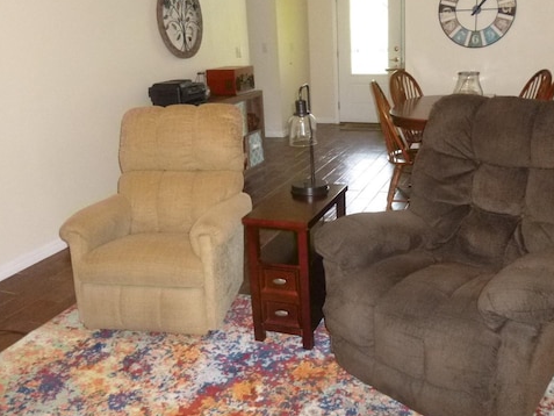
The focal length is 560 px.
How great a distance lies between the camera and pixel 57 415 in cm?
212

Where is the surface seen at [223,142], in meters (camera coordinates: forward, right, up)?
(2.81, -0.27, 0.33)

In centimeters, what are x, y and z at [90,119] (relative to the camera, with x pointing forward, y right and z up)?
(396, -132, 63)

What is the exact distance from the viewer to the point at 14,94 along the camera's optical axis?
3308 millimetres

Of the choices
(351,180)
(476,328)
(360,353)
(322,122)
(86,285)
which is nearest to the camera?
(476,328)

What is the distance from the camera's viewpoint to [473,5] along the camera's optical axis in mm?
4963

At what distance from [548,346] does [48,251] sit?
120 inches

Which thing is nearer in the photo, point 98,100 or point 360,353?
point 360,353

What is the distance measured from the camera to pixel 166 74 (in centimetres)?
484

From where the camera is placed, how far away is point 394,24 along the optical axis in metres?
7.06

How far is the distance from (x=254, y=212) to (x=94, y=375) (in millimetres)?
945

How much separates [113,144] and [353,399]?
2868mm

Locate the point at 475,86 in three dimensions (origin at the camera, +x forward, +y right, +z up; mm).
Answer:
(3983, 1449, 885)

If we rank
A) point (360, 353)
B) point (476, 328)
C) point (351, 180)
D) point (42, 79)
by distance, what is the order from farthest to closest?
point (351, 180) → point (42, 79) → point (360, 353) → point (476, 328)

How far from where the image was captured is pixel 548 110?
2.09 meters

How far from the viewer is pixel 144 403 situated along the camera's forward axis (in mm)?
2156

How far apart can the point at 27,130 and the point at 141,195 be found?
3.46 ft

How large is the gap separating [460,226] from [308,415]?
3.25 ft

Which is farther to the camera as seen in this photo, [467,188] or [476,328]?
[467,188]

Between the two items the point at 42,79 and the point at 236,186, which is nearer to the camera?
the point at 236,186

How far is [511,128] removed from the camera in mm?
2160

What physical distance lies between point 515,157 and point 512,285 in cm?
69

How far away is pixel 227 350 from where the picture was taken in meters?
2.47
